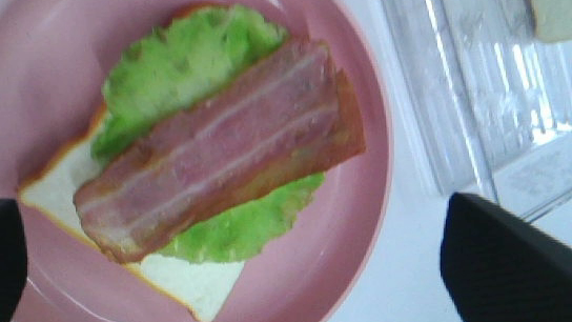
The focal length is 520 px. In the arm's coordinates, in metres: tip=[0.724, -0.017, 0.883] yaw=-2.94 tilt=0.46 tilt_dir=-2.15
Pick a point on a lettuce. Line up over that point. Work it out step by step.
Lettuce: at (187, 60)
Where the gripper would land: (142, 157)
Offset right in the picture ≈ 0.021 m
Offset up in the picture ≈ 0.043 m
Picture right, in the arm's axes = (cos(yaw), sin(yaw)) = (cos(-2.94), sin(-2.94)) = (-0.980, -0.200)
Picture up, in the arm's axes = (-sin(yaw), cos(yaw)) = (0.200, -0.980)
Move = offset right × picture right + offset up × picture up = 0.021 × (-0.980, -0.200) + 0.043 × (0.200, -0.980) = (-0.012, -0.046) m
Goal = tip + move = (0.724, -0.017) + (-0.012, -0.046) = (0.712, -0.063) m
Length of the move = √((-0.012)² + (-0.046)²) = 0.048 m
Already lined up (within 0.02 m)? 0.048 ≥ 0.02, so no
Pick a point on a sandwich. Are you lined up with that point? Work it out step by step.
Sandwich: at (218, 132)
Where the gripper would land: (142, 157)
Offset right in the picture ≈ 0.035 m
Offset up in the picture ≈ 0.010 m
Picture right, in the arm's axes = (cos(yaw), sin(yaw)) = (cos(-2.94), sin(-2.94)) = (-0.980, -0.200)
Picture up, in the arm's axes = (-sin(yaw), cos(yaw)) = (0.200, -0.980)
Move = offset right × picture right + offset up × picture up = 0.035 × (-0.980, -0.200) + 0.010 × (0.200, -0.980) = (-0.032, -0.017) m
Goal = tip + move = (0.724, -0.017) + (-0.032, -0.017) = (0.692, -0.034) m
Length of the move = √((-0.032)² + (-0.017)²) = 0.036 m
Lined up (within 0.02 m)? 0.036 ≥ 0.02, so no
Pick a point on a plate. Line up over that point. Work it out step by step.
Plate: at (36, 71)
Where the gripper would land: (142, 157)
Offset right in the picture ≈ -0.044 m
Offset up in the picture ≈ 0.036 m
Picture right, in the arm's axes = (cos(yaw), sin(yaw)) = (cos(-2.94), sin(-2.94)) = (-0.980, -0.200)
Picture up, in the arm's axes = (-sin(yaw), cos(yaw)) = (0.200, -0.980)
Move = offset right × picture right + offset up × picture up = -0.044 × (-0.980, -0.200) + 0.036 × (0.200, -0.980) = (0.050, -0.026) m
Goal = tip + move = (0.724, -0.017) + (0.050, -0.026) = (0.774, -0.043) m
Length of the move = √(0.050² + (-0.026)²) = 0.056 m
Already lined up (within 0.02 m)? 0.056 ≥ 0.02, so no
